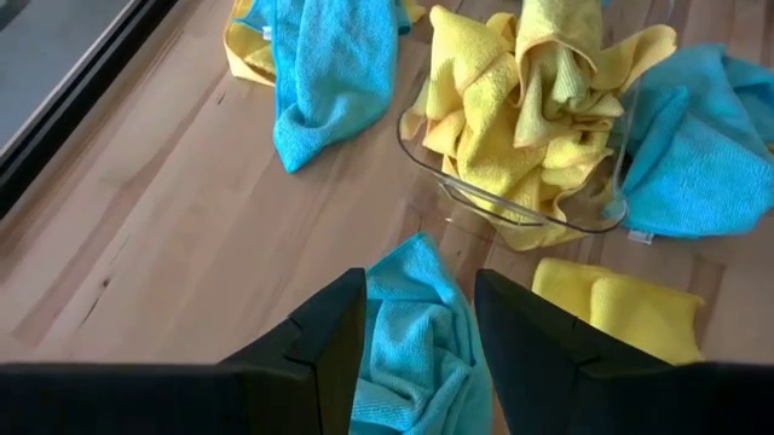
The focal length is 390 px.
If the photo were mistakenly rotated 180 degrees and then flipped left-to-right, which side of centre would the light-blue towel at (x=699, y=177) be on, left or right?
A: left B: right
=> B
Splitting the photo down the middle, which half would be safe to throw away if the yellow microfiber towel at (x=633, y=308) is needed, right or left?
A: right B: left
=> B
